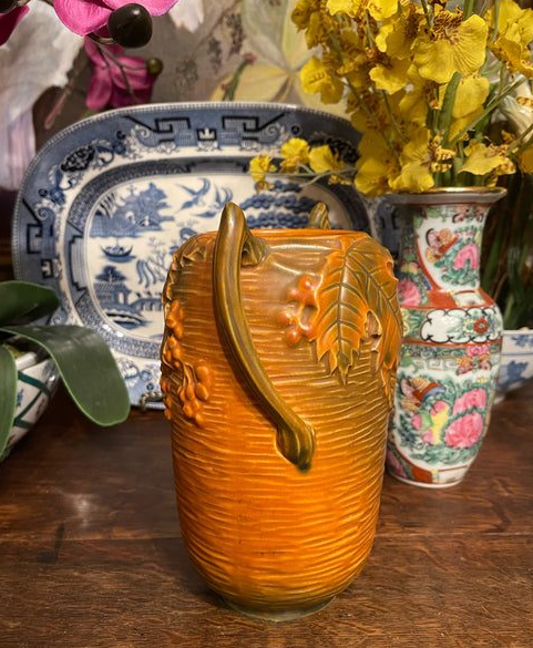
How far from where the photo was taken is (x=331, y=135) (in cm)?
66

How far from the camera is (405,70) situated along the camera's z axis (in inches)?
17.2

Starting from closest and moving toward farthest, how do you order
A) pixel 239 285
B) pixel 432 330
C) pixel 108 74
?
pixel 239 285, pixel 432 330, pixel 108 74

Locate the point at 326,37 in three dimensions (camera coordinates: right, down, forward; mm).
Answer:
(55, -264, 487)

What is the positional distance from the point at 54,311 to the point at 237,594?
45 cm

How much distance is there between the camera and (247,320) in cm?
30

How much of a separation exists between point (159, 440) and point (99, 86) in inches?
18.7

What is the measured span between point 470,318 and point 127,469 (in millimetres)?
373

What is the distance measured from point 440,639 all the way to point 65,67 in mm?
791

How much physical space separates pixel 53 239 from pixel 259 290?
476mm

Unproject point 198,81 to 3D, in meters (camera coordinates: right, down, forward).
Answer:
(-0.09, -0.34, 0.74)

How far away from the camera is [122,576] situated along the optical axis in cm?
40

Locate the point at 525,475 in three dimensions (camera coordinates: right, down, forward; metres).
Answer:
(0.27, 0.16, 0.55)

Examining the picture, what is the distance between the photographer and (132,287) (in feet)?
2.33

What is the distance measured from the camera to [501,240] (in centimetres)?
66

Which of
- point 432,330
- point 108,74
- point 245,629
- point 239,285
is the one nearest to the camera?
point 239,285

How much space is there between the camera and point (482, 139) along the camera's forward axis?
0.50 metres

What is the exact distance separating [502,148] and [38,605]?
51cm

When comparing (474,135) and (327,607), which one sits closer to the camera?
(327,607)

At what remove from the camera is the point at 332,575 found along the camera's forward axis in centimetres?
35

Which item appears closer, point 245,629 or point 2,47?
point 245,629

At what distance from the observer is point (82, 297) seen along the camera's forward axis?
27.7 inches

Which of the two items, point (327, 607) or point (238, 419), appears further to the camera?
point (327, 607)
